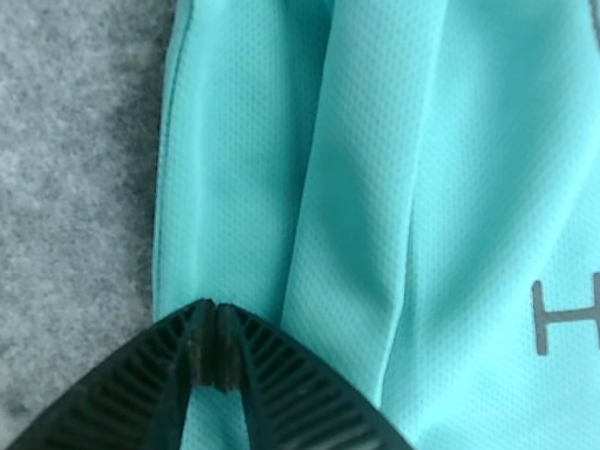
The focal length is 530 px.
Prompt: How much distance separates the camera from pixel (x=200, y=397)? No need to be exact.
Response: 5 inches.

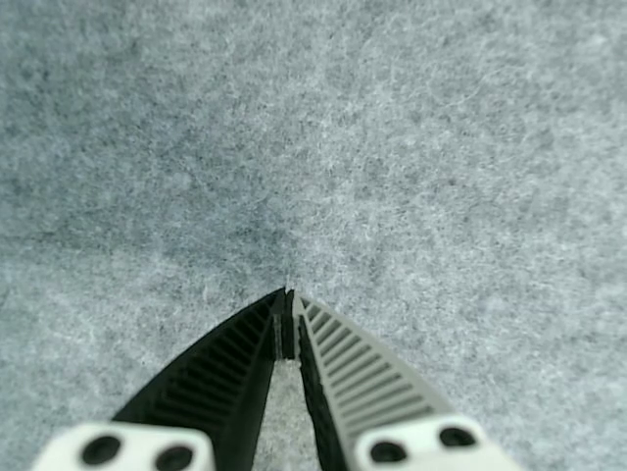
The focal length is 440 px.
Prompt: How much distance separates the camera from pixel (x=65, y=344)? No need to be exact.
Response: 5 inches.

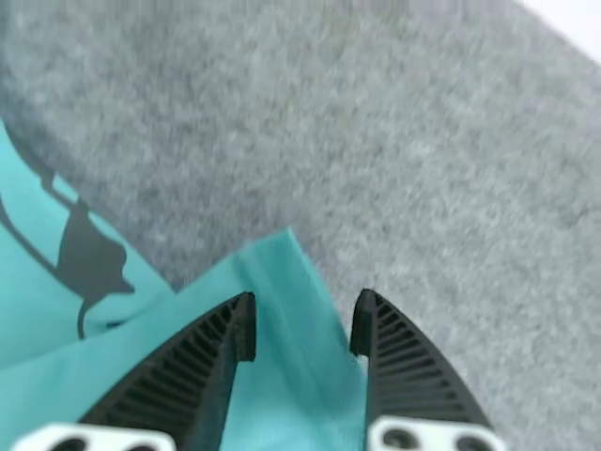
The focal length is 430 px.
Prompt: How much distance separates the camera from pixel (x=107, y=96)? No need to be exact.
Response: 7 inches.

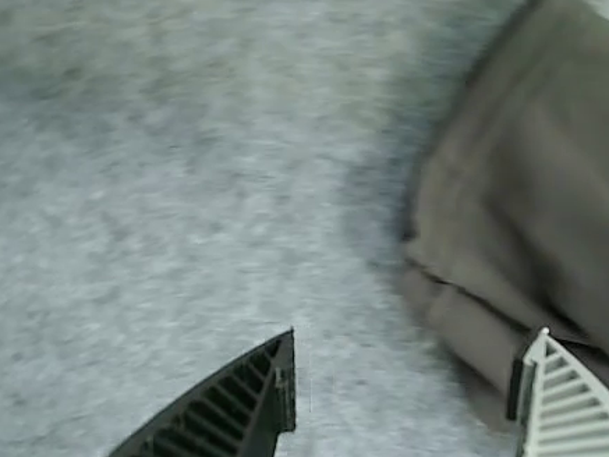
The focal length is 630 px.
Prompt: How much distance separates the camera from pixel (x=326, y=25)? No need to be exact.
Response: 8 inches.

